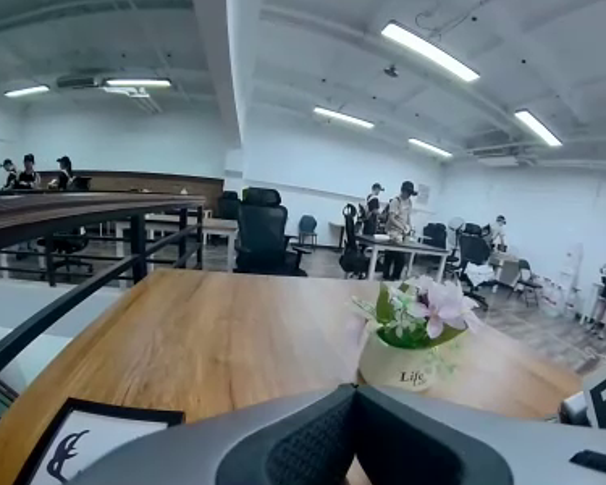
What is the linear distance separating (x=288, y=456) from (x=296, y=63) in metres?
4.88

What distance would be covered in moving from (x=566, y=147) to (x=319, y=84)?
16.854 feet

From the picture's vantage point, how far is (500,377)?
0.32 m

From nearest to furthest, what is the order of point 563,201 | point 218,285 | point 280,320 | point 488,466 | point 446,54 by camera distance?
point 488,466
point 280,320
point 218,285
point 446,54
point 563,201

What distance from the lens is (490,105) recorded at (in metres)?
3.27

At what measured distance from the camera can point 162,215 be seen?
2497 millimetres

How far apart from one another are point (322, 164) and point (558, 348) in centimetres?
575.0

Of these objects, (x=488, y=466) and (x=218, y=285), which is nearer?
(x=488, y=466)

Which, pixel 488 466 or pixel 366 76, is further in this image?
pixel 366 76

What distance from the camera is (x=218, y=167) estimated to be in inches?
217.00

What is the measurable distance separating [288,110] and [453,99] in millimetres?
3516

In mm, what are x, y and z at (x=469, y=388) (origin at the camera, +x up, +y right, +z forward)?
(-246, 273, 303)

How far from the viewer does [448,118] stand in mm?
4491

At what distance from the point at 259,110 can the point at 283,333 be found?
6142 mm

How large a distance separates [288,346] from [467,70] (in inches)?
126.72

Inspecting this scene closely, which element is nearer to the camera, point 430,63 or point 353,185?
point 430,63

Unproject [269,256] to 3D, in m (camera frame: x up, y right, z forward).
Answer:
(-0.123, -0.313, 2.262)

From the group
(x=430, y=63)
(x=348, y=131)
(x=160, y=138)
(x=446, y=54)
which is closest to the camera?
(x=446, y=54)

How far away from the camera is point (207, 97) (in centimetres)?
484.5

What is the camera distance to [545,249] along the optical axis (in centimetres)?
342.4

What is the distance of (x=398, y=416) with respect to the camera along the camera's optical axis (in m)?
0.06

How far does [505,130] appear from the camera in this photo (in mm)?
3729

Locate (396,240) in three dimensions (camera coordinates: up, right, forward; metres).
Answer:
(0.048, 1.202, 2.991)
